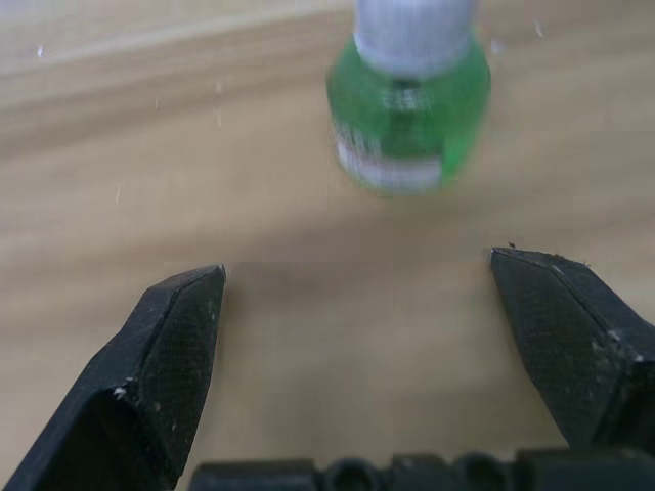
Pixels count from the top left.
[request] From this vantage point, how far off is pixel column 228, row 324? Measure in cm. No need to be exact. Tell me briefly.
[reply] Approximately 11 cm.
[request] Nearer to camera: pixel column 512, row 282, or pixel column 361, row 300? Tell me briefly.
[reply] Closer: pixel column 512, row 282
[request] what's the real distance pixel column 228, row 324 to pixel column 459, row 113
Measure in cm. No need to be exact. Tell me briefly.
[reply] Best guess: 8 cm.
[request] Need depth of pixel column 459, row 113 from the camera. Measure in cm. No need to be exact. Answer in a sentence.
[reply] It's about 10 cm away.
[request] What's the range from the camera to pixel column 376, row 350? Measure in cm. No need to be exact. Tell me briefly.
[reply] Estimated at 11 cm.
